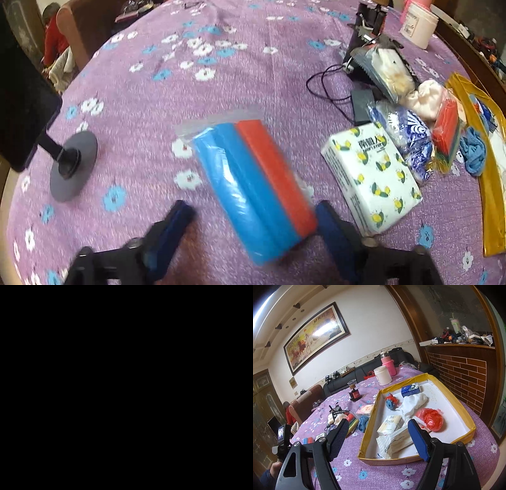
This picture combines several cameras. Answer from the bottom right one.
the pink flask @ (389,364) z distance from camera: 25.4 inches
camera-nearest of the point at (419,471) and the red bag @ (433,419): The point at (419,471)
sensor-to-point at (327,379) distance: 72.7 inches
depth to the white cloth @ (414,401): 10.6 inches
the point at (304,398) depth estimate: 55.5 inches
